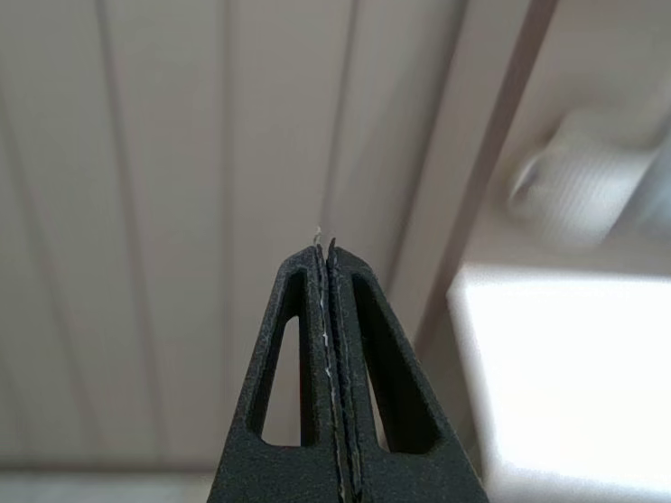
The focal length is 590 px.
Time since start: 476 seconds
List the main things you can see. Black gripper fingers, pale panelled surface, bright white area, rounded whitish object
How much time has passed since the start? 476 seconds have passed since the start.
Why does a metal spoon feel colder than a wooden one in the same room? Metal conducts heat away from your hand faster than wood does.
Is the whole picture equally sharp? No, the gripper is fairly sharp but everything behind it is blurred.
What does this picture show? A closed black two-fingered gripper points towards a blurry pale panelled surface, with a bright white area and a rounded whitish object on the right.
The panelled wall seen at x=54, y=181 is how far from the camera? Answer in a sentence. The panelled wall seen at x=54, y=181 is at a depth of 0.696 m.
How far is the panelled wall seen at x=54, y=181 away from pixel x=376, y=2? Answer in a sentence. The straight-line distance between the panelled wall seen at x=54, y=181 and pixel x=376, y=2 is 0.424 m.
